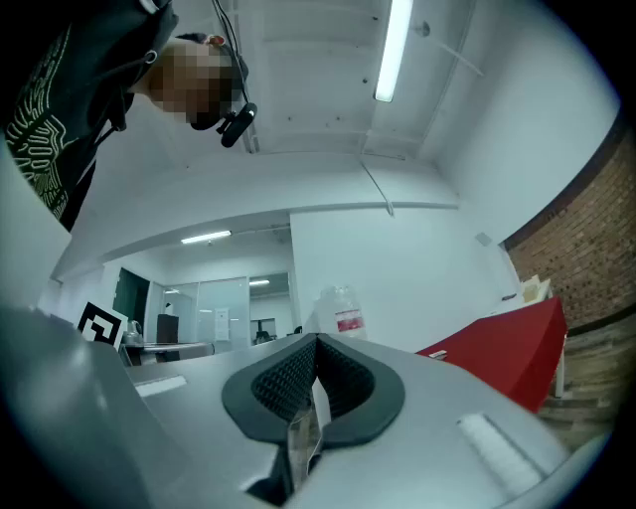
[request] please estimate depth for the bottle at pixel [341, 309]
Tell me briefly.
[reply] 74 centimeters, roughly.
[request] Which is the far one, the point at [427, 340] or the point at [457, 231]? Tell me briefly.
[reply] The point at [457, 231], by depth.
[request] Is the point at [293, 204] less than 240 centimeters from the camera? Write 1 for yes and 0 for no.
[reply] 1
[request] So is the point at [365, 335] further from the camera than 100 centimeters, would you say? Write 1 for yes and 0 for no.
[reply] 0
